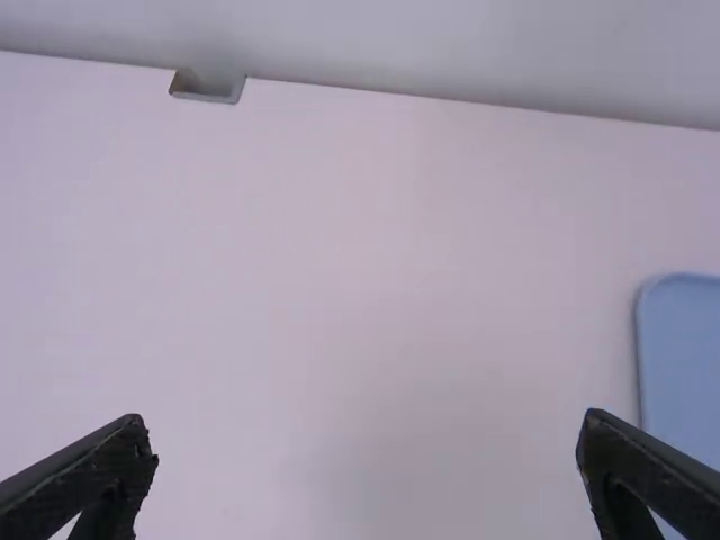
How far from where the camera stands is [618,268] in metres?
0.32

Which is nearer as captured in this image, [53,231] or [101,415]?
[101,415]

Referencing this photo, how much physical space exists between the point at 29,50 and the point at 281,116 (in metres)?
0.28

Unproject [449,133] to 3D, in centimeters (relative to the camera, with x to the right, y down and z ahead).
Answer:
(7.3, -11.8, 36.5)

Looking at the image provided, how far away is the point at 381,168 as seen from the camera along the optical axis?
353 mm

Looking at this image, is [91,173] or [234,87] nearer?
[91,173]

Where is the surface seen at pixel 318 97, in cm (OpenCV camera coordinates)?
(-3.7, -15.4, 38.0)

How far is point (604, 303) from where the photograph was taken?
31.1 cm

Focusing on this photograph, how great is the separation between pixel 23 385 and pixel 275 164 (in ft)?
0.78

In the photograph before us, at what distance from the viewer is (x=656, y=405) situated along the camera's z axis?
0.28 m

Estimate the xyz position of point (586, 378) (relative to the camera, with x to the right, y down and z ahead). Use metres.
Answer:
(0.150, 0.069, 0.292)

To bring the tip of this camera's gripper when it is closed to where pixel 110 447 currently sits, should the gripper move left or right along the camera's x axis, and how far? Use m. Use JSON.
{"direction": "left", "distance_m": 0.047}

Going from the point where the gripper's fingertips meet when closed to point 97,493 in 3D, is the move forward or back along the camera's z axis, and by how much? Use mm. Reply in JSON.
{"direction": "back", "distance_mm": 17}

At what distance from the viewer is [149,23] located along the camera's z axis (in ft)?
1.25

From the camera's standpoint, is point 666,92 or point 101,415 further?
point 666,92

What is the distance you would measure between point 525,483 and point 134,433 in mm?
252

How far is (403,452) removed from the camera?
0.28 meters

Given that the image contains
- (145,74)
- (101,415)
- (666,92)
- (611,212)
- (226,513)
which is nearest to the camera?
(226,513)

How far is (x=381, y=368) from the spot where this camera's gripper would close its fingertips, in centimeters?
20.4

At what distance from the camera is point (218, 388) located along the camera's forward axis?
0.29m

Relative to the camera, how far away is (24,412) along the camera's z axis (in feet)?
0.95

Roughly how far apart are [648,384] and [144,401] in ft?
1.09

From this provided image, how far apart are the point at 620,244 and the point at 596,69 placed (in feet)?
0.48

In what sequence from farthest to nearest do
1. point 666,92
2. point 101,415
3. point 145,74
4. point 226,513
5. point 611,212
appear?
point 145,74, point 666,92, point 611,212, point 101,415, point 226,513

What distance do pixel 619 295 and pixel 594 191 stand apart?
8.5cm

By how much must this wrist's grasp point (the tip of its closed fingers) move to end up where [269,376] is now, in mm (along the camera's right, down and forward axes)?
(-62, 33, 201)

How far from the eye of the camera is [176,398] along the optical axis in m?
0.29
